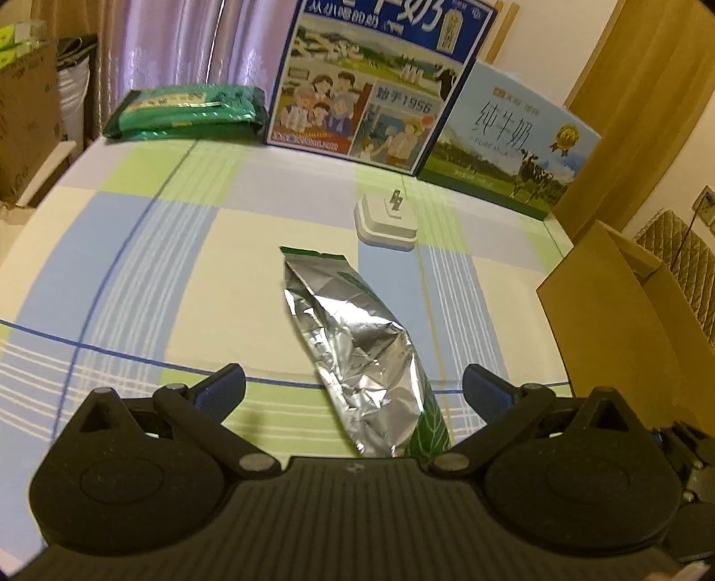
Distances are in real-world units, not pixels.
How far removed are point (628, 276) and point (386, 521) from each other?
0.339m

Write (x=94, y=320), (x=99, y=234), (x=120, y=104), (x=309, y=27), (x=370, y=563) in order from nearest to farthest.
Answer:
1. (x=370, y=563)
2. (x=94, y=320)
3. (x=99, y=234)
4. (x=309, y=27)
5. (x=120, y=104)

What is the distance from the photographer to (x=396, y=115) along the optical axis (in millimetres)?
391

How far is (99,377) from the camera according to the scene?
0.567ft

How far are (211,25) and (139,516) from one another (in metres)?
1.380

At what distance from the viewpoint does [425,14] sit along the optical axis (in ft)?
0.930

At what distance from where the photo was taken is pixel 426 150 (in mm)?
437

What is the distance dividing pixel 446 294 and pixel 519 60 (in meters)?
0.716

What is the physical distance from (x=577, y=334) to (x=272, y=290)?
0.321 metres

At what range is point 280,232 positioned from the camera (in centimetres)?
31.3

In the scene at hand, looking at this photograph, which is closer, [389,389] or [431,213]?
[389,389]

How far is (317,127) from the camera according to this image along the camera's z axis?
1.301 feet

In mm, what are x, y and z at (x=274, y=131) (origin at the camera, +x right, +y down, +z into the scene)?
(-105, -201, 392)

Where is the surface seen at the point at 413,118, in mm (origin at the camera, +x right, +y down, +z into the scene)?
(76, -221, 395)

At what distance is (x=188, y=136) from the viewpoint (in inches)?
14.32

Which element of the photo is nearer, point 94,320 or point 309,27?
point 94,320

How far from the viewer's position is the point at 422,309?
1.011ft
